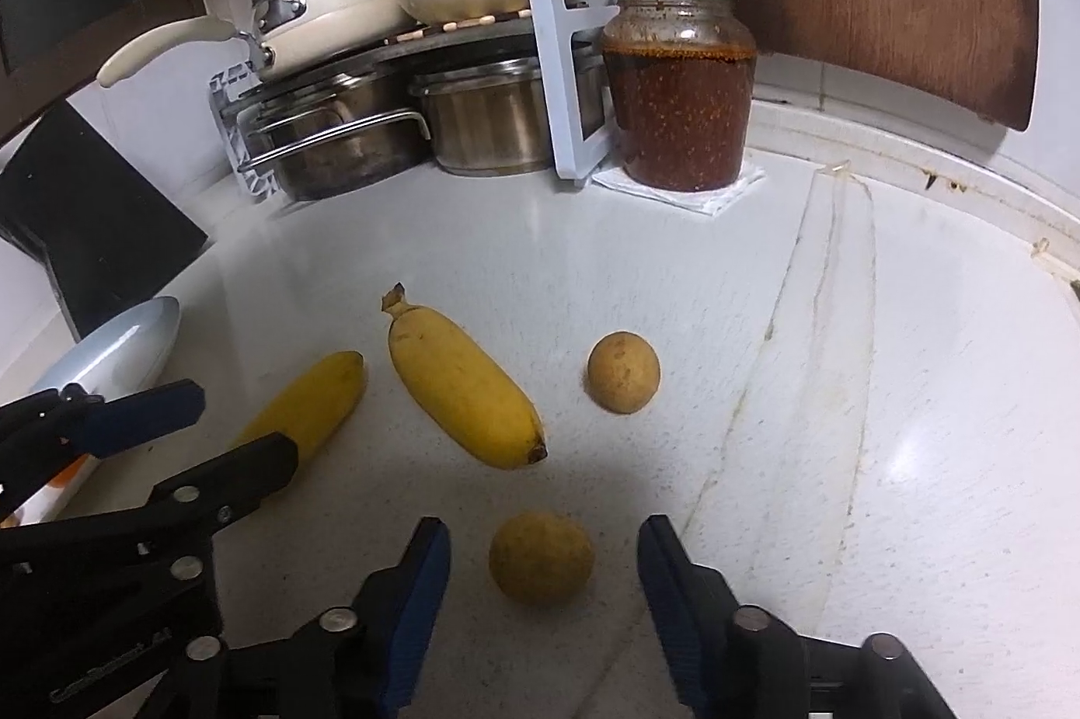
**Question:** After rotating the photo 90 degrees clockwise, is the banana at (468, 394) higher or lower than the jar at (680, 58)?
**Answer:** Higher.

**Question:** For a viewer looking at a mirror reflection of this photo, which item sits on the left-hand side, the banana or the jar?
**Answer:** The jar.

